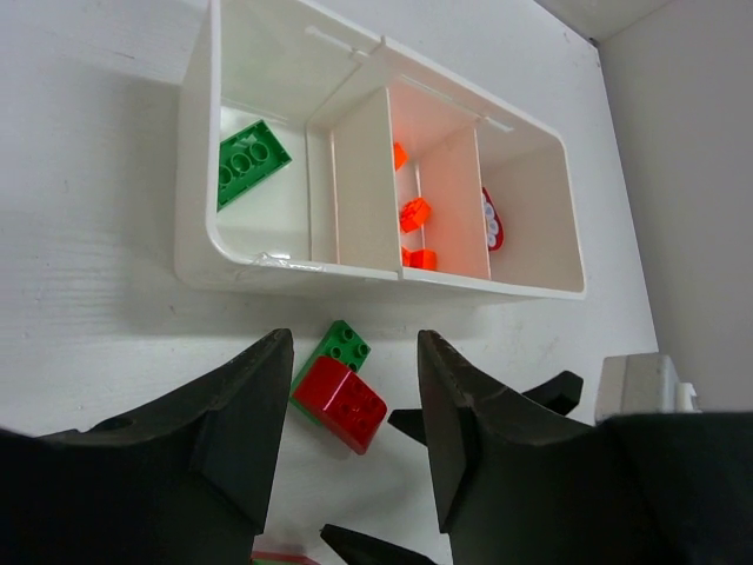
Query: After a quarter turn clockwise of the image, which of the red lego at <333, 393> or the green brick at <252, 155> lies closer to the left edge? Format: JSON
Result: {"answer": "the red lego"}
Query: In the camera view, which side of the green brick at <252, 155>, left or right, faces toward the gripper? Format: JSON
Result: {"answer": "right"}
